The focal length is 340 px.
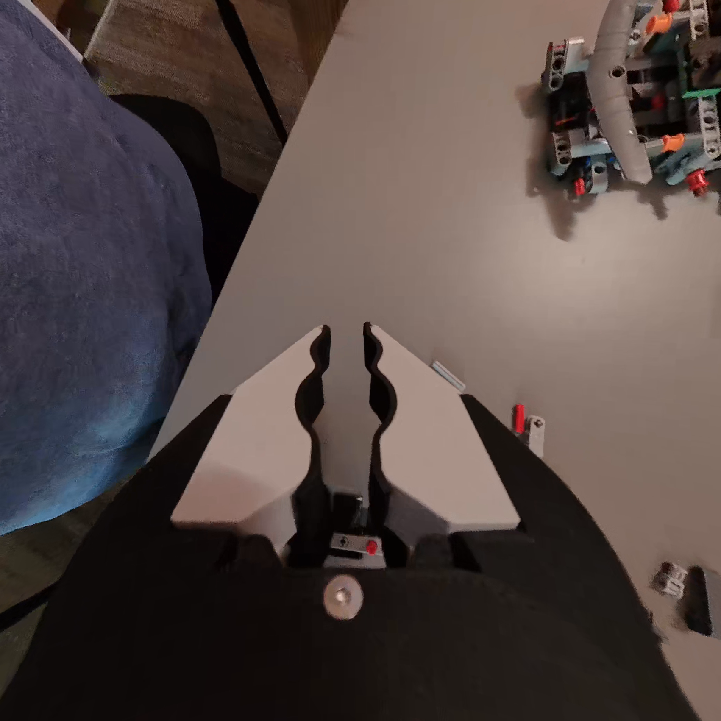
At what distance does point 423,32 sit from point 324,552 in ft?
1.074

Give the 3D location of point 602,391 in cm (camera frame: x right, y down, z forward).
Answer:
(13.8, 1.8, 20.1)

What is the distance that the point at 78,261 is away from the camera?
18.1 cm

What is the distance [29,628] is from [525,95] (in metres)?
2.060

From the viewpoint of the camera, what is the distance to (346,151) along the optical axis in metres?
0.220

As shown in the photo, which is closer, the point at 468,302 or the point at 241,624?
the point at 241,624

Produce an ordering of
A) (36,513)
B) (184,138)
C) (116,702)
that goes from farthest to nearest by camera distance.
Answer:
(184,138) → (36,513) → (116,702)

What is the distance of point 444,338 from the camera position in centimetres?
21.0

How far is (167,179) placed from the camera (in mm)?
255

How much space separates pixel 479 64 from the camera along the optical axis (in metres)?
0.216

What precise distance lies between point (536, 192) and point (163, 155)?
0.270 meters

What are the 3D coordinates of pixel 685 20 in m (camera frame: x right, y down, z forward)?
(0.166, -0.175, 0.182)

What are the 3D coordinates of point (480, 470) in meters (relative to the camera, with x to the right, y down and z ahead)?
(0.026, 0.024, 0.074)

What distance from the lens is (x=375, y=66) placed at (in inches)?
8.72

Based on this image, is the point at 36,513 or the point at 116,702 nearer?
the point at 116,702

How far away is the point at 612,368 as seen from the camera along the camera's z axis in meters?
0.202

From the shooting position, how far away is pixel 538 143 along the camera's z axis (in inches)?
8.32

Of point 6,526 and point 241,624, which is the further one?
point 6,526

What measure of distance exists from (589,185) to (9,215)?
0.302 m

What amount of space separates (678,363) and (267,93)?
106.5 centimetres

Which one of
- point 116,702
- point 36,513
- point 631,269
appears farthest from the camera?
point 36,513

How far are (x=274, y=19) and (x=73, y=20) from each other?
2.706 feet

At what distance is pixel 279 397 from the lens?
0.300ft
